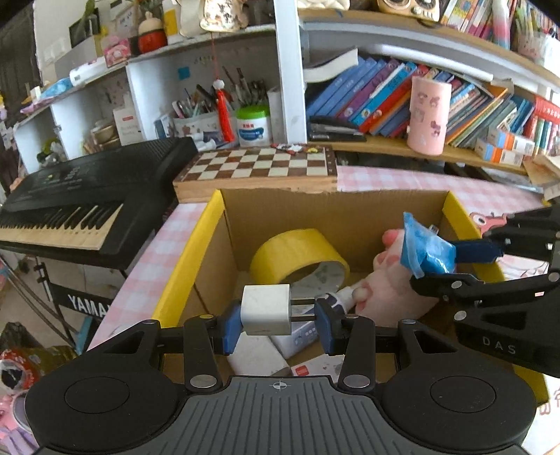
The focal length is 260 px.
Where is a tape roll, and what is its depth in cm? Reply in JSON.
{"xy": [288, 253], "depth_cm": 22.3}
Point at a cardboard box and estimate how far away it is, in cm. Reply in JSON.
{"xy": [238, 220], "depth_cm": 26.4}
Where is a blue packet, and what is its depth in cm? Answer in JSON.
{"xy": [426, 253], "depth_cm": 15.7}
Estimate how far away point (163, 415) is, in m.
0.04
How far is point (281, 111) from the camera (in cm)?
52.5
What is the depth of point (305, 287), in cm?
28.3
